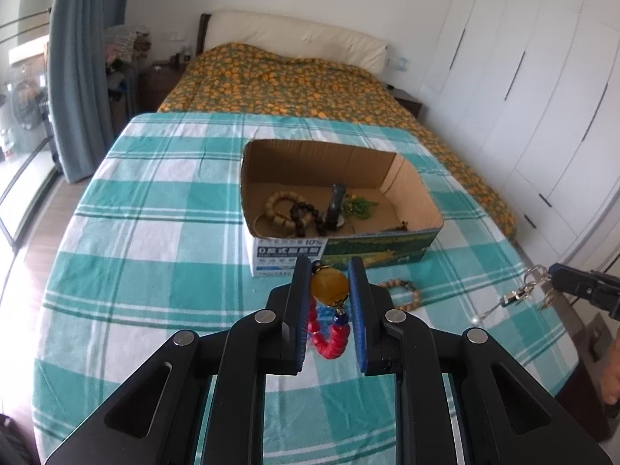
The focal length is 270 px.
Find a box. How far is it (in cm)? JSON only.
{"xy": [306, 168], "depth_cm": 48.4}
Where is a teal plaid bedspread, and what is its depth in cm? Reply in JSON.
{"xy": [150, 262], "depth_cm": 29.9}
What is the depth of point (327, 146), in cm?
46.4
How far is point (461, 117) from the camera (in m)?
2.282
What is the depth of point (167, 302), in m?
0.267
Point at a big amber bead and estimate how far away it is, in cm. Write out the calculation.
Location: (328, 284)
Opposite edges: (321, 302), (338, 270)
Size in pixels = √((338 - 321)² + (302 - 270)²) = 36 px
True size ≈ 1.6 cm
Distance = focal length · true size / size in pixels = 270 · 1.6 / 36 = 12.0 cm
